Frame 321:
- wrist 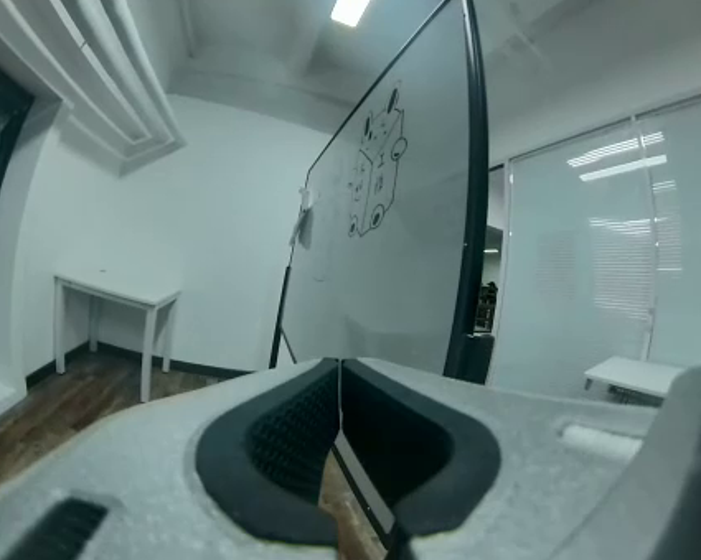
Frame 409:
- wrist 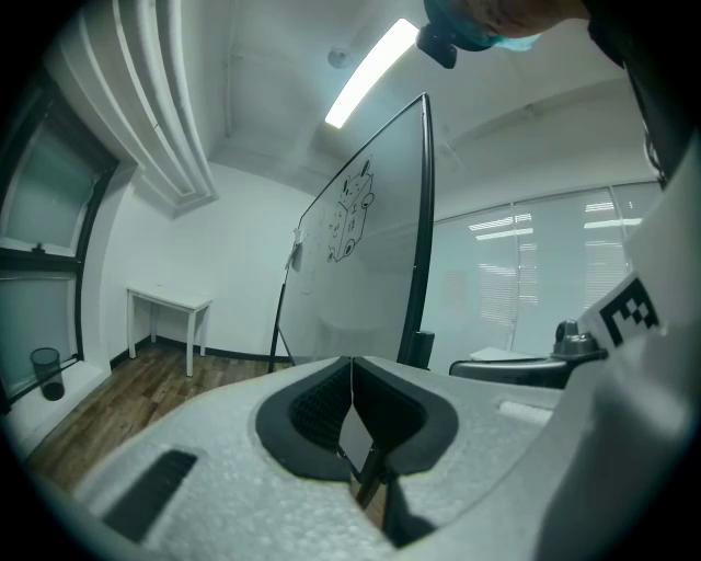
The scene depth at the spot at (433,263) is 213 centimeters.
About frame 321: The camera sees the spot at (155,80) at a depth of 95 centimeters.
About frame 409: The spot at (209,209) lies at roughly 169 centimeters from the camera.
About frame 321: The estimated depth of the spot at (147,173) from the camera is 171 centimeters.
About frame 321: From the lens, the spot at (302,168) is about 221 centimeters away.
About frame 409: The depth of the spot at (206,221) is 168 centimeters.
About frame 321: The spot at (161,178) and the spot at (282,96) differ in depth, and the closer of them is the spot at (161,178).
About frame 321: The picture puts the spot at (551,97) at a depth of 149 centimeters.
